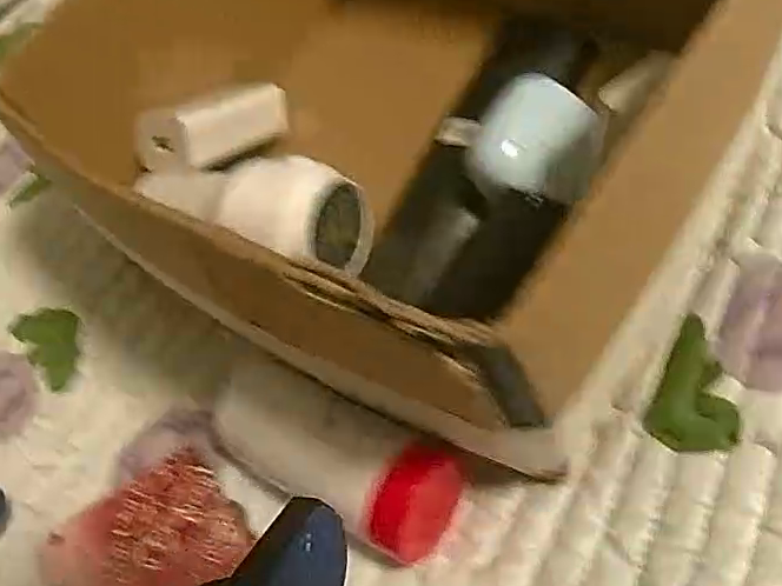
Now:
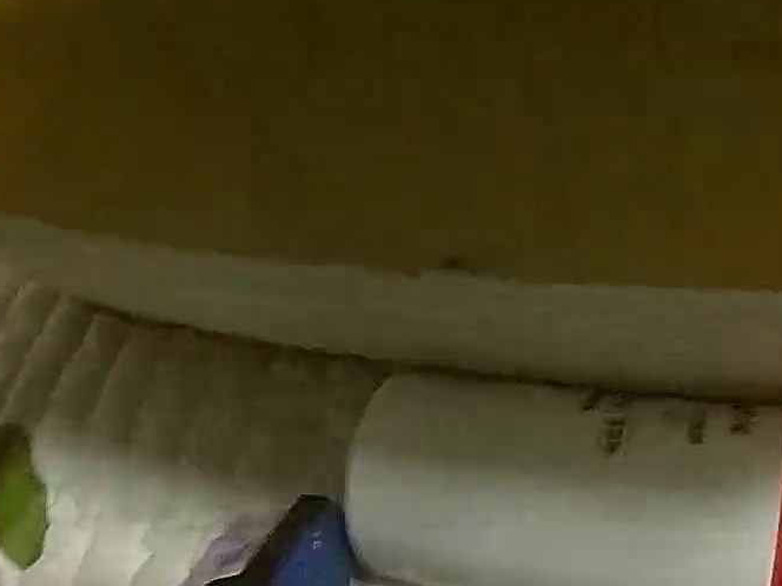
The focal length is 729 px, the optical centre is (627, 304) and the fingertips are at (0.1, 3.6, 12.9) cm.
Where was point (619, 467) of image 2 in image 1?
[328, 436]
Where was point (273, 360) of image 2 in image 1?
[217, 330]
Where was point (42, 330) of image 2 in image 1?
[103, 265]
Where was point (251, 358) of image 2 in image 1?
[207, 325]
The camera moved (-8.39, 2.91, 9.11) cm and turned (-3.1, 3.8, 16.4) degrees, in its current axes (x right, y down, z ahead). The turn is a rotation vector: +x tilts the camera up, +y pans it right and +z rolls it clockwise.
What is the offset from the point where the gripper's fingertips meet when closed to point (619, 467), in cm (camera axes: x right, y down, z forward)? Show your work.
Same point in image 1: (328, 436)
Lens distortion: too large to triangulate
Estimated depth ≈ 9.9 cm
Right of the camera = (x − centre x) × depth ÷ focal length = (619 − 627) × 9.9 ÷ 729 = -0.1 cm
Down from the camera = (y − centre y) × depth ÷ focal length = (467 − 304) × 9.9 ÷ 729 = 2.2 cm
Offset = (right, down, depth) − fingertips = (-0.1, 2.2, 9.9) − (0.1, 3.6, 12.9) = (-0.2, -1.4, -3.0) cm
Between the fingers? no
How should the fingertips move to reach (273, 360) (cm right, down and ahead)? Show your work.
Same point in image 1: (217, 330)
Lens distortion: too large to triangulate
Estimated depth ≈ 13.6 cm
Right of the camera ≈ -7.2 cm
Down from the camera ≈ 1.1 cm
Offset = (right, down, depth) − fingertips = (-7.2, 1.1, 13.6) − (0.1, 3.6, 12.9) = (-7.3, -2.5, 0.7) cm
Between the fingers? no
